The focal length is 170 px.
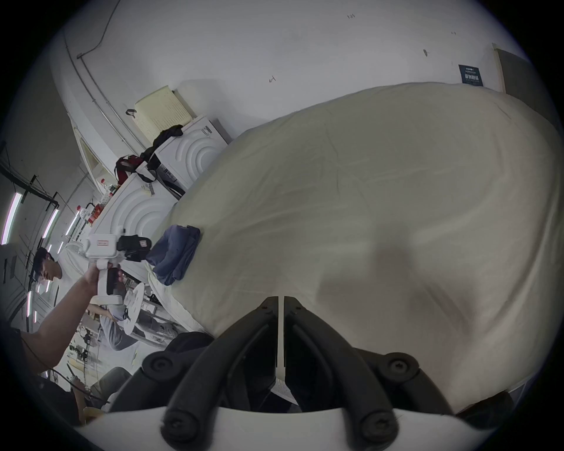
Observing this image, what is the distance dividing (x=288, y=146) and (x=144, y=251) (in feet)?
1.74

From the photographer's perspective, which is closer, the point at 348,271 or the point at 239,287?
the point at 348,271

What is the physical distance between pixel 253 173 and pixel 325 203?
301 millimetres

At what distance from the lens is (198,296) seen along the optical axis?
27.9cm

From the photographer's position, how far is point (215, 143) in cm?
115.0

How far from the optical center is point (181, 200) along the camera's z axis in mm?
796

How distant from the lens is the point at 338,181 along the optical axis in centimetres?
27.4

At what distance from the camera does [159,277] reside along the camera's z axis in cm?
33.9

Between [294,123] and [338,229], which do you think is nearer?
[338,229]

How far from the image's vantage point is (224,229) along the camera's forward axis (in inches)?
14.54

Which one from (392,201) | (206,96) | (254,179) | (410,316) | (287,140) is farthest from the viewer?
(206,96)

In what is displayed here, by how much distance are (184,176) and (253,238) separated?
96.2 cm

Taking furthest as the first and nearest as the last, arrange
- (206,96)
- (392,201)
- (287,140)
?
(206,96) → (287,140) → (392,201)

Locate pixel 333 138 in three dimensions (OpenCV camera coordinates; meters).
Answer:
(0.133, -0.225, 0.380)

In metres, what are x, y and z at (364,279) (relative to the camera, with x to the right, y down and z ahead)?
(0.089, 0.059, 0.162)

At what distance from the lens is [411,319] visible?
0.363 feet

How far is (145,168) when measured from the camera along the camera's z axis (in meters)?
0.74

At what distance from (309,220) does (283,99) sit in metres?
1.07

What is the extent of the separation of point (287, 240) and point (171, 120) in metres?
1.47

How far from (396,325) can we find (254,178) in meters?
0.45

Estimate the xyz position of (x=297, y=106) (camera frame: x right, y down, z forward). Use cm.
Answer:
(10.0, -79.5, 92.9)

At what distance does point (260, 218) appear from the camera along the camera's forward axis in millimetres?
322

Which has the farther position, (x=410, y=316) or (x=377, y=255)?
(x=377, y=255)
